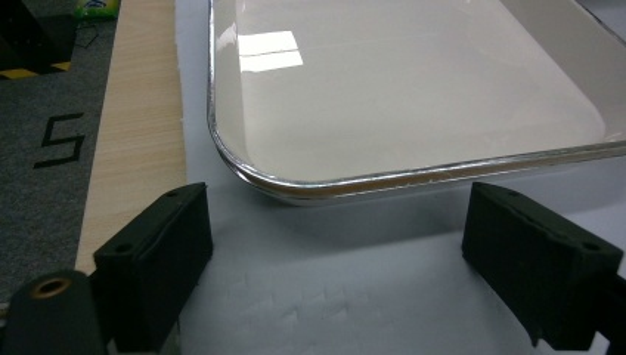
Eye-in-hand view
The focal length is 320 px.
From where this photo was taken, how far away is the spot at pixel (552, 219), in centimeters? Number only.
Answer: 6.7
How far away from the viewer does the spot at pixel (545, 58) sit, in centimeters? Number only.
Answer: 14.0
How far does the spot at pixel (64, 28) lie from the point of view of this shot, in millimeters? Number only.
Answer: 1181
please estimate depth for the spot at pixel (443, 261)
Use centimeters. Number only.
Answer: 9.8
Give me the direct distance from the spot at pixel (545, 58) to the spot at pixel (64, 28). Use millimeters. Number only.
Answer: 1545
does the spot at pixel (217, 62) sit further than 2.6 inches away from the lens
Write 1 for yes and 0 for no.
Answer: 1
